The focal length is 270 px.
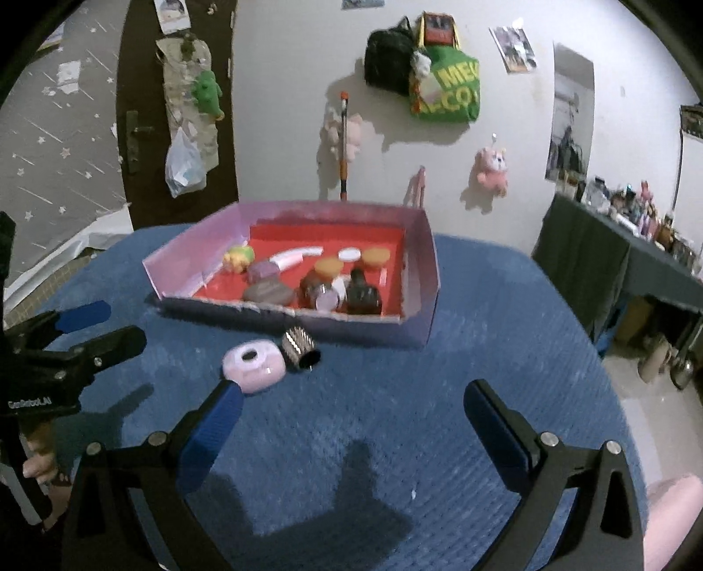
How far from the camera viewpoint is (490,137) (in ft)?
3.363

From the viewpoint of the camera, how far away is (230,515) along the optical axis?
11.7cm

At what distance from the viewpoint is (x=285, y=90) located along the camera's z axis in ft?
3.447

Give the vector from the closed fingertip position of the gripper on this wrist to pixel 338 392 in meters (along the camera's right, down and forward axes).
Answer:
(-0.011, 0.032, 0.073)

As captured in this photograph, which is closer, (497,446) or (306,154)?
(497,446)

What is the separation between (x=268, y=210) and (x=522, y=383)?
42.5 cm

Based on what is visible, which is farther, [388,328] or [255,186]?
[255,186]

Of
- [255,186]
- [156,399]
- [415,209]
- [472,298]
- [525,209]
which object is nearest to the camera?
[156,399]

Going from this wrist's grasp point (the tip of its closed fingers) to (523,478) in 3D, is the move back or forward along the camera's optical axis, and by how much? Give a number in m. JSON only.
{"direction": "back", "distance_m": 0.075}

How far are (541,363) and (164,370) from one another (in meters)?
0.371

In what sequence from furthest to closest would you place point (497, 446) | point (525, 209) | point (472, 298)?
1. point (525, 209)
2. point (472, 298)
3. point (497, 446)

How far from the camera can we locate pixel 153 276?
0.259 meters

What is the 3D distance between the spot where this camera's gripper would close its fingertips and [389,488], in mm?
82

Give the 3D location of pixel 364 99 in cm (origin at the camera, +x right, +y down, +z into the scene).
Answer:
(5.9, -100.8, 104.1)

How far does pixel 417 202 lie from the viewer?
1.284 metres

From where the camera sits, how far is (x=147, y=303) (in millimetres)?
292

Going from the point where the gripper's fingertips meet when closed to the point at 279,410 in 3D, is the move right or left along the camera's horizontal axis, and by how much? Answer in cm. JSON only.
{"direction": "left", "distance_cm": 5.6}

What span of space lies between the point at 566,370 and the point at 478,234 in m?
1.323

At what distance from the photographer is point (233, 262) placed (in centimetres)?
32.7

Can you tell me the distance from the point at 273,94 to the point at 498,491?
1.644 meters

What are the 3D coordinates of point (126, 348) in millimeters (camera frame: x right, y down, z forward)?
(-130, 25, 114)

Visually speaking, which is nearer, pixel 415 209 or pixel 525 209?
pixel 415 209

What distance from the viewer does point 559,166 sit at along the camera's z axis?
0.990 m

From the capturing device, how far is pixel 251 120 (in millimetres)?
1172

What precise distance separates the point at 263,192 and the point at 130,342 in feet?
5.037

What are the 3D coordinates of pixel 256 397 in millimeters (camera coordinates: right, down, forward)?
(-76, 73, 195)

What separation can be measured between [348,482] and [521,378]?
174mm
